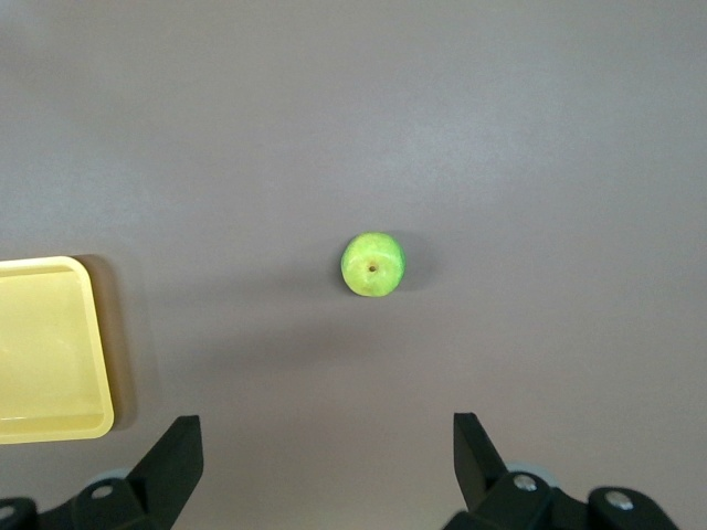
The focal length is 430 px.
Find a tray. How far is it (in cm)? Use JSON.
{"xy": [44, 348], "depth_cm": 61.9}
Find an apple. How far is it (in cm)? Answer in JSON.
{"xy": [373, 265], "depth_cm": 51.4}
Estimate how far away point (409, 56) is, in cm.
53.4
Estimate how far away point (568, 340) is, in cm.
57.3
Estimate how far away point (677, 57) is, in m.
0.514
